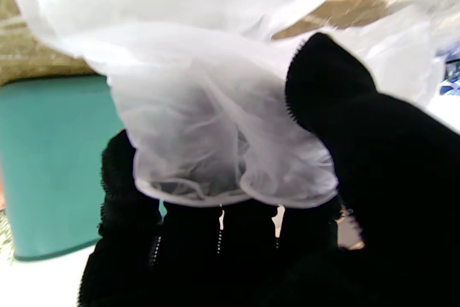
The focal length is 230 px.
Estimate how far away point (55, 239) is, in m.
0.189
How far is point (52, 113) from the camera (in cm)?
19.2
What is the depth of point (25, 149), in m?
0.188
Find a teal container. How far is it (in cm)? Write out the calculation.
Pixel: (56, 122)
Edge pixels: (49, 78), (77, 249)
Size in the image = √((77 − 49)² + (249 − 78)²) = 173 px
Physical size ≈ 14.5 cm
Distance = focal length × physical size ÷ size in the image = 230 × 14.5 ÷ 173 = 19.3 cm
